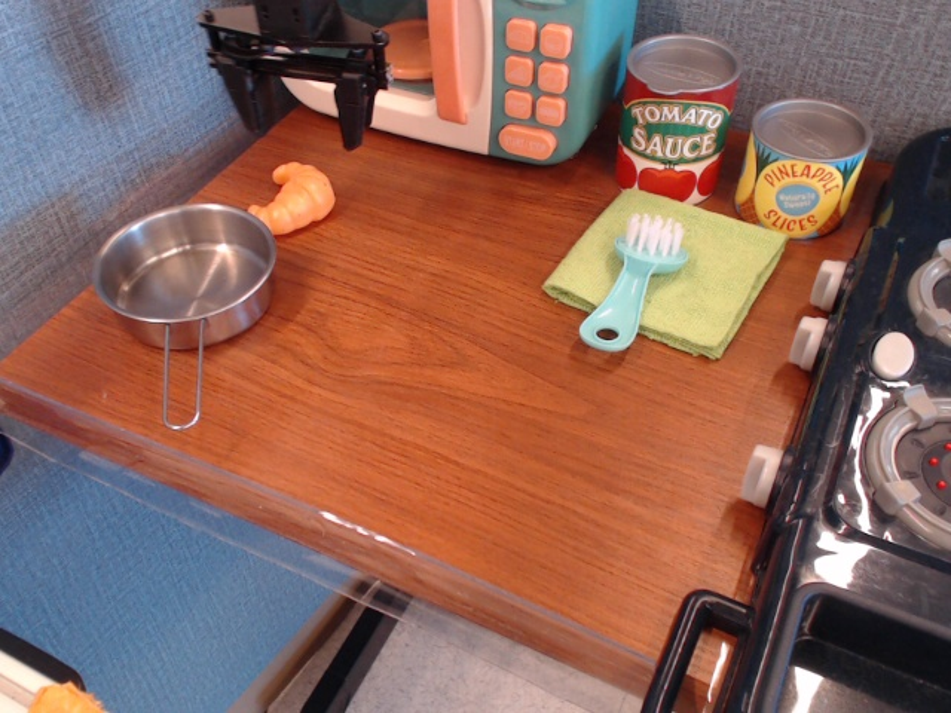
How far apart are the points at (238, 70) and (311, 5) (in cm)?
5.8
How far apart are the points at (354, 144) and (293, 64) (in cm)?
5.3
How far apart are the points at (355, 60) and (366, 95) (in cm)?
2.0
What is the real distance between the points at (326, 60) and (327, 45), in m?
0.02
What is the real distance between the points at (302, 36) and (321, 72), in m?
0.03
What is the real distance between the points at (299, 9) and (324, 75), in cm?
4.2
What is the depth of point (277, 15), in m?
0.45
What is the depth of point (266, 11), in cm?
45.3
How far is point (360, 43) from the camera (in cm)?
46.1
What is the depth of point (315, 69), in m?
0.48
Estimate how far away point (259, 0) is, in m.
0.45
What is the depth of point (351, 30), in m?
0.47
